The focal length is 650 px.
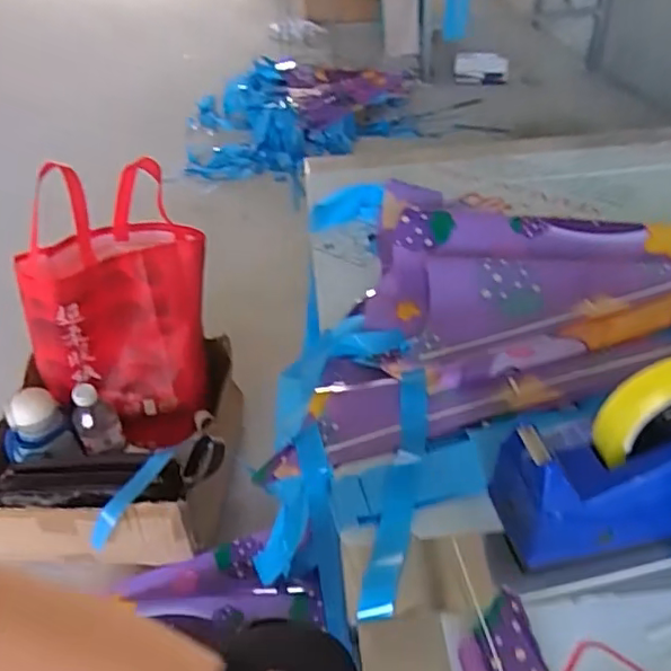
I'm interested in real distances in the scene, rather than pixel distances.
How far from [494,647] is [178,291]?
0.791 m

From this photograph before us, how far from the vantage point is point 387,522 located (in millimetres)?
486

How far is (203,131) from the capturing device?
2554mm

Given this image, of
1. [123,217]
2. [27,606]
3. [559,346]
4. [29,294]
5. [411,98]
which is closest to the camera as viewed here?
[27,606]

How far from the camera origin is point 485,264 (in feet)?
2.308

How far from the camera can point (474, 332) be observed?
639 millimetres

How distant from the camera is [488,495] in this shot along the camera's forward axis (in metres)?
0.509

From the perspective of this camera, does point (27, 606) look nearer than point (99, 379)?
Yes

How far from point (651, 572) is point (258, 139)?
2216mm

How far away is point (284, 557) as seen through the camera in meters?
0.964

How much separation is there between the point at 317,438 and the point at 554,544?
0.209 meters

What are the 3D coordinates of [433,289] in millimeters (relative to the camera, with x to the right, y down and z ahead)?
(106, -50, 702)

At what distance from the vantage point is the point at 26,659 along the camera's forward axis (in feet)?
0.837

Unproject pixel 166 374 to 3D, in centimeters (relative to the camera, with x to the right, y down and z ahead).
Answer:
(-29.1, 6.7, 111.3)

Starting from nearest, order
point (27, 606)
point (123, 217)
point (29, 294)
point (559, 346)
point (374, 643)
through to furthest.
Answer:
point (27, 606), point (374, 643), point (559, 346), point (29, 294), point (123, 217)

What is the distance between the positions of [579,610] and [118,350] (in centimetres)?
85.9

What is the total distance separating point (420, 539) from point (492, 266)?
1.074 feet

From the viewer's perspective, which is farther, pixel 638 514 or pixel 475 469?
pixel 475 469

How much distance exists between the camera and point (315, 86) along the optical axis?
249.0 centimetres

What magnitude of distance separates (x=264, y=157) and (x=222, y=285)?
768mm

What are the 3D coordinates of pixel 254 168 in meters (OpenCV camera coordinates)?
(-0.287, -0.590, 2.272)

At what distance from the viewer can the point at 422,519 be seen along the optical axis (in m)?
0.499

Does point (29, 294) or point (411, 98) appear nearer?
point (29, 294)
